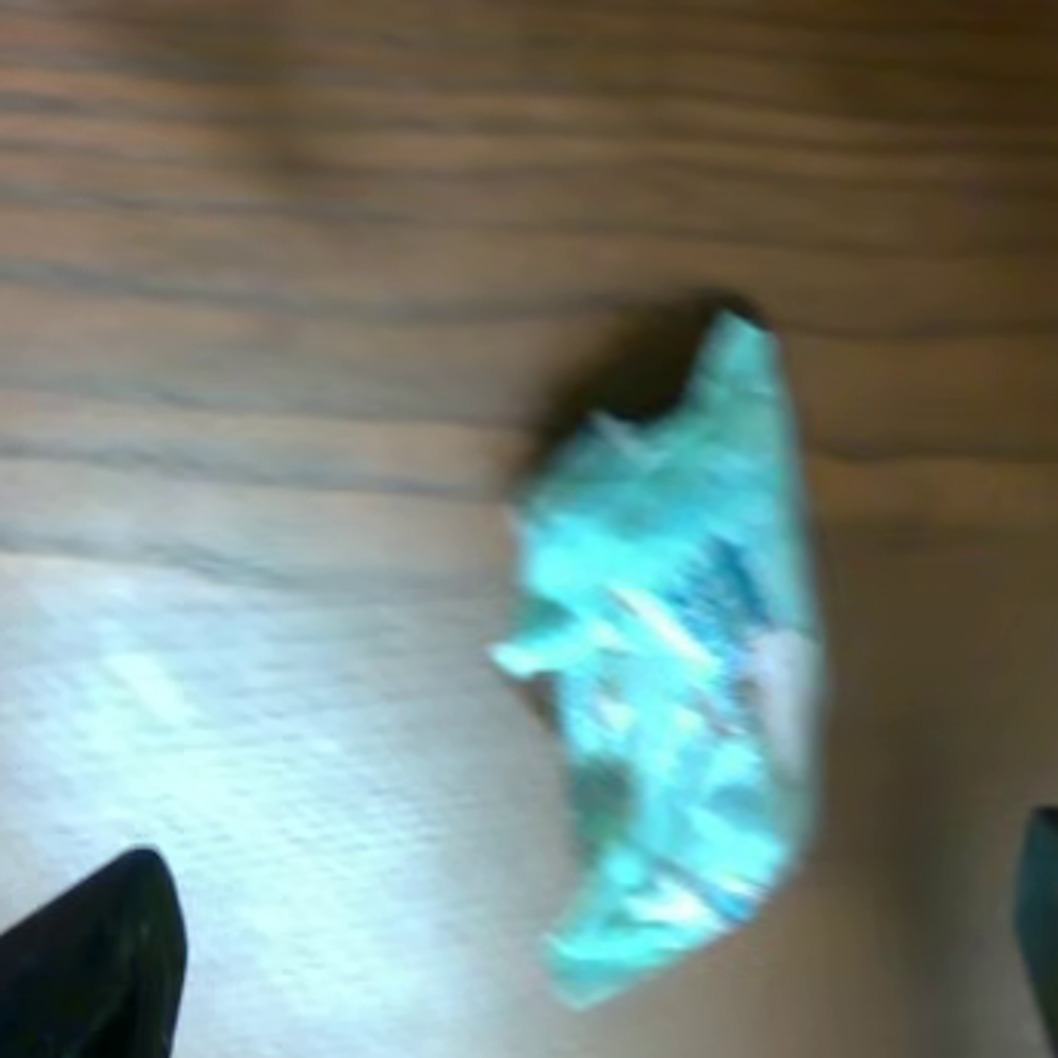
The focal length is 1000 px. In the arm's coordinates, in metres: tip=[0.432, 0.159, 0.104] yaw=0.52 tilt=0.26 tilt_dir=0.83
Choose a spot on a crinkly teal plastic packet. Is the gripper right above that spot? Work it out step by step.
Crinkly teal plastic packet: pixel (670, 630)
Going straight down, the gripper lands at: (430, 532)
Gap right in the picture ≈ 0.038 m
Gap up in the picture ≈ -0.009 m
Picture right, in the arm's axes = (cos(yaw), sin(yaw)) = (cos(0.52), sin(0.52)) = (0.868, 0.497)
Picture up, in the arm's axes = (-sin(yaw), cos(yaw)) = (-0.497, 0.868)
Move = gap right · picture right + gap up · picture up = 0.038 · (0.868, 0.497) + (-0.009) · (-0.497, 0.868) = (0.037, 0.011) m
Goal = tip + move = (0.432, 0.159) + (0.037, 0.011) = (0.469, 0.170) m
Length of the move = √(0.037² + 0.011²) = 0.039 m
Lined up (within 0.02 m)? 0.039 ≥ 0.02, so no
